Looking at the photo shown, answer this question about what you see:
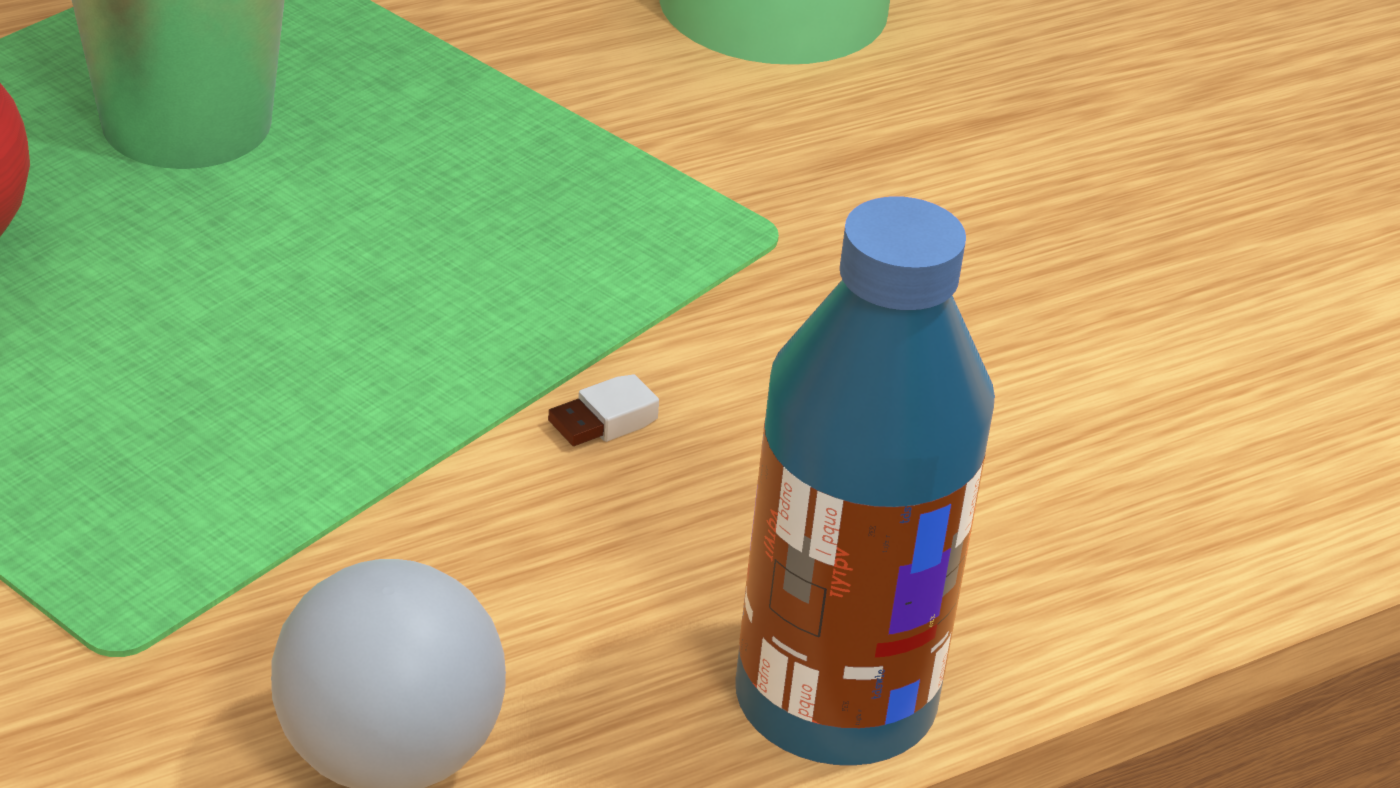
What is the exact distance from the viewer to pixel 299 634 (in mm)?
669

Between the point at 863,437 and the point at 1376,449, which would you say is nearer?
the point at 863,437

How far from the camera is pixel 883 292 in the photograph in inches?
24.91

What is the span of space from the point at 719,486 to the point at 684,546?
0.100ft

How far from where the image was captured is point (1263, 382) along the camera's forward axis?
865mm

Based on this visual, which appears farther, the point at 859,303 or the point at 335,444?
the point at 335,444

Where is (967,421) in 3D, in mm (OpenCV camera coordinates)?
(67, 7, 653)

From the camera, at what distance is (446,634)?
0.666 meters

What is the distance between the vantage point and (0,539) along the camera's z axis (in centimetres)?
75.9

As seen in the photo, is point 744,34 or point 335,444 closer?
point 335,444

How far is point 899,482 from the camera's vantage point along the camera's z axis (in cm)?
65.2

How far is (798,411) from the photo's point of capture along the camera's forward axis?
0.654 m

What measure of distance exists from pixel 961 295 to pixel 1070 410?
2.65 inches

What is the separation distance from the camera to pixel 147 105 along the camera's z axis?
0.892 metres

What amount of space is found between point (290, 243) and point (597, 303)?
4.25 inches

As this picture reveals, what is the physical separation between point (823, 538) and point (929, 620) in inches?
1.73

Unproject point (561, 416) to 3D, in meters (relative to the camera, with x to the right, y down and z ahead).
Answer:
(-0.043, 0.007, 0.814)
